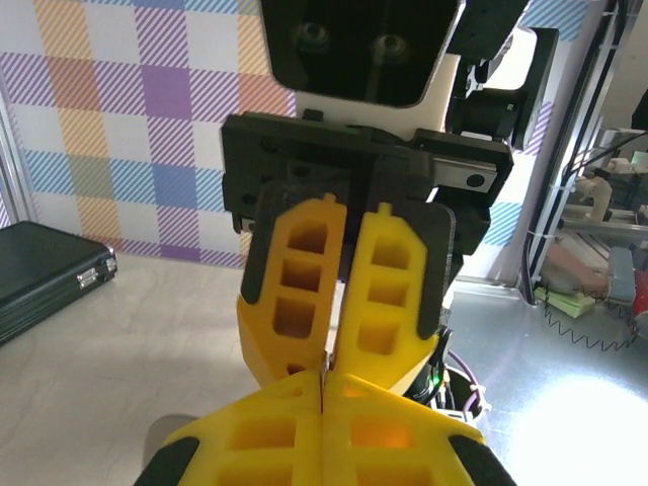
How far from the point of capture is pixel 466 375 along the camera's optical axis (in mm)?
542

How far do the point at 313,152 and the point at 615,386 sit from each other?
63.3 centimetres

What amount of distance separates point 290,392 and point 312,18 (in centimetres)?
8.3

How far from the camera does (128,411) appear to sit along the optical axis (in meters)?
0.46

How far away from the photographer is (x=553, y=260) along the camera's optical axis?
2.591 feet

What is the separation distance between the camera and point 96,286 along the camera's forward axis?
25.57 inches

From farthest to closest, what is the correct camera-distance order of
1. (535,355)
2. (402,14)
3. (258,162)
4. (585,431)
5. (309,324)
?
(535,355) > (585,431) > (258,162) > (309,324) > (402,14)

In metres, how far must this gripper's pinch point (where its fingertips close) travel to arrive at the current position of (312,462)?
0.04

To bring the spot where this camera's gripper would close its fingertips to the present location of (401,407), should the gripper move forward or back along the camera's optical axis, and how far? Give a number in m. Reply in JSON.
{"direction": "back", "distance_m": 0.020}

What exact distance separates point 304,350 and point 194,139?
0.71m

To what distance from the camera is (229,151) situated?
132 mm

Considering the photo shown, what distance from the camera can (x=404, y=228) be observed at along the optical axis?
0.12 m

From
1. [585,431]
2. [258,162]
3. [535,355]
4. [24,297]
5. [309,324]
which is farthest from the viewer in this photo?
[535,355]

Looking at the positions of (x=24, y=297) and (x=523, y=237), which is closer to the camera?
(x=24, y=297)

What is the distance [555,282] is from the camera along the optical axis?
2.358ft

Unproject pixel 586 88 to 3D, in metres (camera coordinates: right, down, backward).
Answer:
(0.406, -0.235, -0.594)

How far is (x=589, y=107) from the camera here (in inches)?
23.83

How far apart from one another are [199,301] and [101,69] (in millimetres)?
451

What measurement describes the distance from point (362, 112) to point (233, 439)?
0.12 meters

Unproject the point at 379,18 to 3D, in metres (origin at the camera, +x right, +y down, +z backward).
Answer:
(0.014, -0.051, -0.089)

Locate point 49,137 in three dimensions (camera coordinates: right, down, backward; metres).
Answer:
(-0.526, -0.209, -0.769)

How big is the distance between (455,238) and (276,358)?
0.09 m

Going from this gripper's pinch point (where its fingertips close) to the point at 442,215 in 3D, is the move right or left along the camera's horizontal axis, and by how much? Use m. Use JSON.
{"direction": "right", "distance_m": 0.036}

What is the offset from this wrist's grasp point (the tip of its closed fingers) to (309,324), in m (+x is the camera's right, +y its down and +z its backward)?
(-0.003, -0.013, -0.016)

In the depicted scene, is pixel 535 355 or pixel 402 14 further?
pixel 535 355

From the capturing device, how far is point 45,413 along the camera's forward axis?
444 millimetres

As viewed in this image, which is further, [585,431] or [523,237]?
[523,237]
